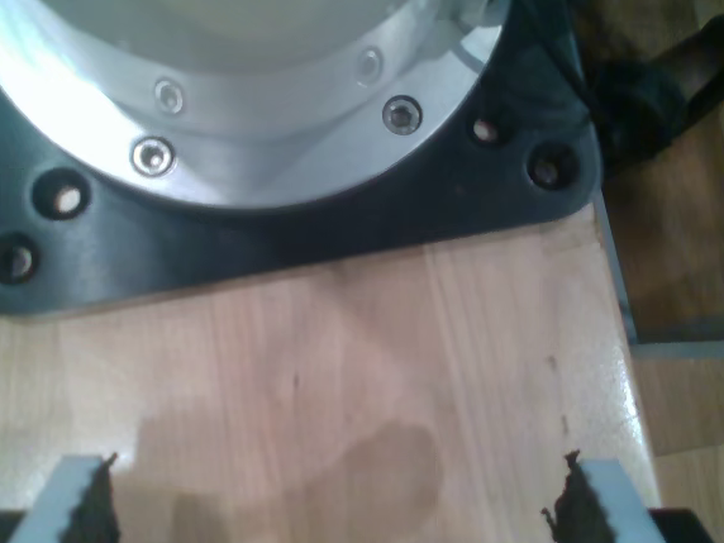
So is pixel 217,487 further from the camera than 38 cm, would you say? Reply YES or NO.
NO
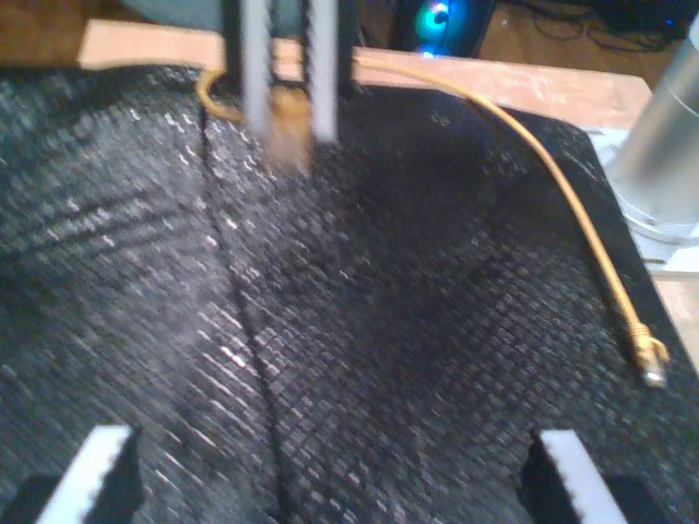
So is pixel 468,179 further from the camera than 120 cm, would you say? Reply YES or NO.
NO
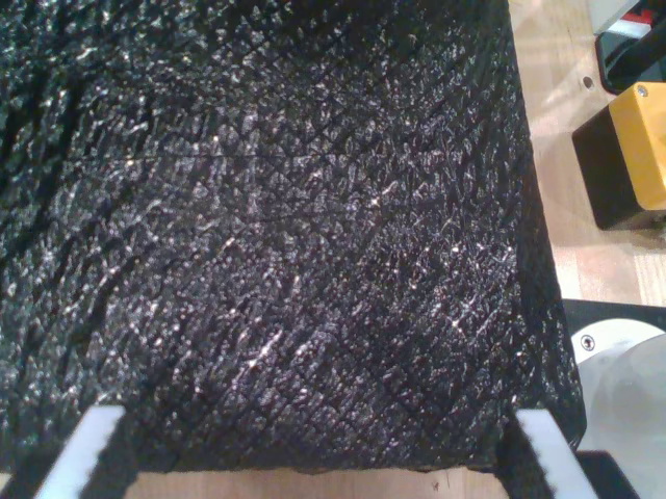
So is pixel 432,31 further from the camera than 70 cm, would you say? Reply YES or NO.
NO
